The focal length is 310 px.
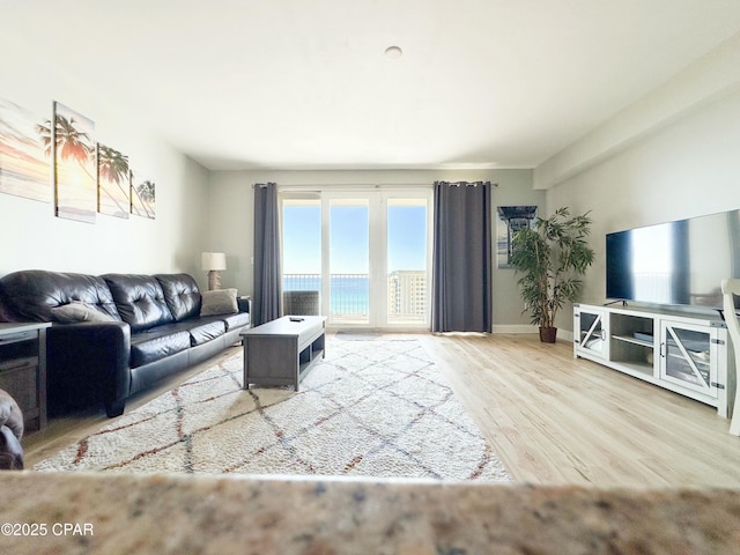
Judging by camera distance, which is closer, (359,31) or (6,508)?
(6,508)

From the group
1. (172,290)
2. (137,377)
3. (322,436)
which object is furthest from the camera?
(172,290)

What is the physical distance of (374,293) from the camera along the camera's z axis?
4871 mm

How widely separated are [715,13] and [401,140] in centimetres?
260

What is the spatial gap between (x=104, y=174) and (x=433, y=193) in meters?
4.01

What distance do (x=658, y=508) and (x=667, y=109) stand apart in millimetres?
3782

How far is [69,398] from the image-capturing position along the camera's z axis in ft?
6.36

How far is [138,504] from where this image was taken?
0.21 metres

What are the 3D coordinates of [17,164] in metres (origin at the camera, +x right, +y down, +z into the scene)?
(-2.55, -0.82, 2.24)

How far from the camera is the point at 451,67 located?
2523 mm

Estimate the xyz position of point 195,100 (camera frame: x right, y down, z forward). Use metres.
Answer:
(-1.68, -1.72, 2.99)

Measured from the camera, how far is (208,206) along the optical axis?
4.92 m

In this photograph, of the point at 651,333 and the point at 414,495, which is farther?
the point at 651,333

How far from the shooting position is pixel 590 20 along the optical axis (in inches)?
80.9

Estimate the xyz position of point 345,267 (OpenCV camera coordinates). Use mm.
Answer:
(-400, -158, 4973)

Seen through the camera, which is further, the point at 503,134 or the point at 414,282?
the point at 414,282

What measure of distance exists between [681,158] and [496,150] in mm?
1902

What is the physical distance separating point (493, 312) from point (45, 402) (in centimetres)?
487

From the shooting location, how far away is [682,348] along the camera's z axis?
2.26 meters

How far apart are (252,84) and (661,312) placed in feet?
13.3

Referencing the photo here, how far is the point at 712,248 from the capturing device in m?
2.29

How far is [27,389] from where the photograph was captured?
175cm

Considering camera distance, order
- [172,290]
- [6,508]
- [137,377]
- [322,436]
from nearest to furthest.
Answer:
1. [6,508]
2. [322,436]
3. [137,377]
4. [172,290]
